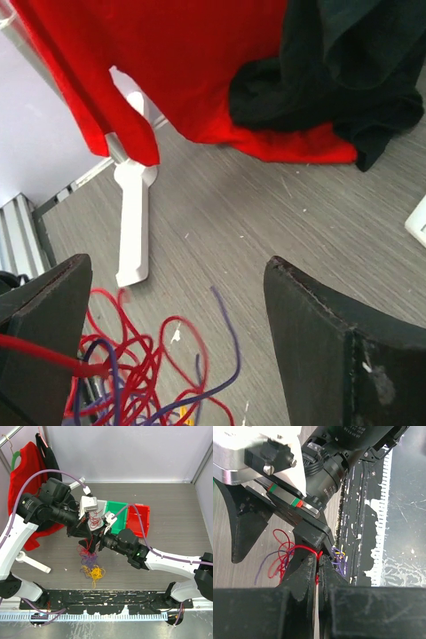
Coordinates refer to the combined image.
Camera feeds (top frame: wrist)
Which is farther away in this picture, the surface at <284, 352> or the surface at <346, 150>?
the surface at <346, 150>
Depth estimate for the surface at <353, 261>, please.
370 mm
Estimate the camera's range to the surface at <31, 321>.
89 mm
